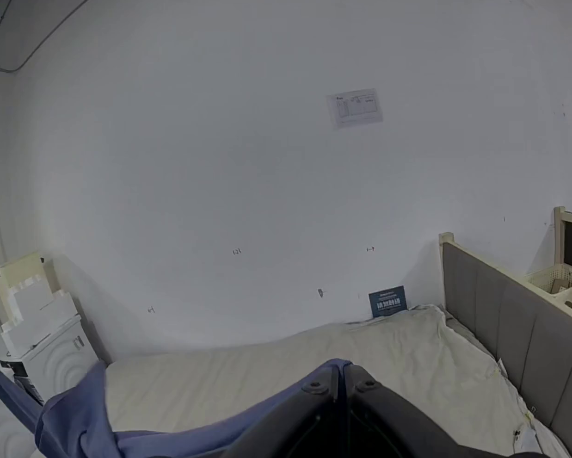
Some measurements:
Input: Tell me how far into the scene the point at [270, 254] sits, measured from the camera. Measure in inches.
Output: 48.1 inches.
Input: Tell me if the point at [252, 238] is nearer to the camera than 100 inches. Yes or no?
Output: Yes.
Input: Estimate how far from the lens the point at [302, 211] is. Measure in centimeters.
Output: 117.2 centimeters.
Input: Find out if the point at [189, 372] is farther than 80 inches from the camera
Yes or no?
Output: No.
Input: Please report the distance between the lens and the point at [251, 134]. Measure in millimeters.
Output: 1152 millimeters.
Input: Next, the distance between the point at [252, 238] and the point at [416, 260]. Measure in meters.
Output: 0.782 meters.
